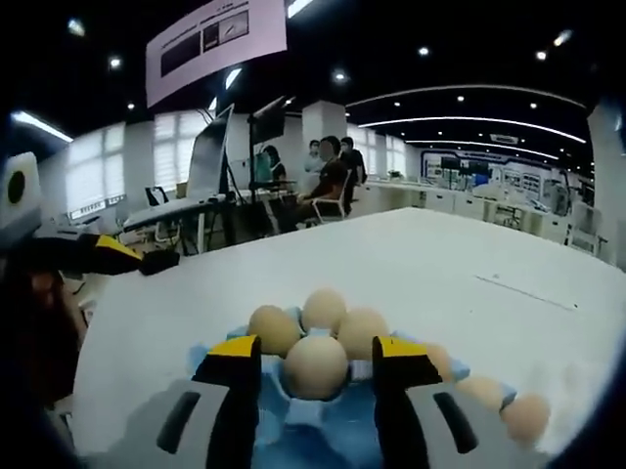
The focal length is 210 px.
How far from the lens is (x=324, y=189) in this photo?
206.6 cm

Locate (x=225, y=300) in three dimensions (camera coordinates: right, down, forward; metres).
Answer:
(-0.125, 0.080, 0.257)

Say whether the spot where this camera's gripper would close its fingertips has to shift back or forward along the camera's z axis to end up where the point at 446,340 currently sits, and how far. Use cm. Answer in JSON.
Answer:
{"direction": "forward", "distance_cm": 3.7}

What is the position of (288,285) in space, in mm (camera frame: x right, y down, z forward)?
(-42, 64, 297)

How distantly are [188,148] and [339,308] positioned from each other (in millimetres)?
4517

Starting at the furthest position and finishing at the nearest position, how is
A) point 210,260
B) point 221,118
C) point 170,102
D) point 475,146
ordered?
point 475,146
point 170,102
point 221,118
point 210,260

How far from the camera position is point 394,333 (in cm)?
13.8

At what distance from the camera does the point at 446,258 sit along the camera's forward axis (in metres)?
0.36

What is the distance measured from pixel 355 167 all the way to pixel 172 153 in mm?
3566

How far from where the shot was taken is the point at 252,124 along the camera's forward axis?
148.9 centimetres

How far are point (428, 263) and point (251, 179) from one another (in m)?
1.58

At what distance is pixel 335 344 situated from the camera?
11.5 cm

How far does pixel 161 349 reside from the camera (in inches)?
6.04

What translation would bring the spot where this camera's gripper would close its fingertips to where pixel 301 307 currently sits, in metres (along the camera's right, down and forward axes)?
(-0.029, 0.025, 0.116)

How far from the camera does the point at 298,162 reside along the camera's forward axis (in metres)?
4.88

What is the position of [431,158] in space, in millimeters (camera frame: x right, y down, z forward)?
(3302, -2386, 4895)

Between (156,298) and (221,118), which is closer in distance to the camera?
(156,298)

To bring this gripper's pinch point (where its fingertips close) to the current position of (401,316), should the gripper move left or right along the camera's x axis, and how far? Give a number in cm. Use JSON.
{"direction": "right", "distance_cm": 8.8}

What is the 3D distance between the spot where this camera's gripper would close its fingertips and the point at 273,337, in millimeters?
44

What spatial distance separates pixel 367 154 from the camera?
5495 millimetres

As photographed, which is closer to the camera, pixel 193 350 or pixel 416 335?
pixel 193 350

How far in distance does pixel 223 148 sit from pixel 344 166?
1.74m

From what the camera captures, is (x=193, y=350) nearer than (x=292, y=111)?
Yes

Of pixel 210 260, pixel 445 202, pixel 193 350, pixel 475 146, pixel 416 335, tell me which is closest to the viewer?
pixel 193 350

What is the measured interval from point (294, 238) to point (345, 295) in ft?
0.90

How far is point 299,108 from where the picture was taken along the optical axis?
427.9cm

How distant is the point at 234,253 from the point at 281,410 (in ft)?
1.25
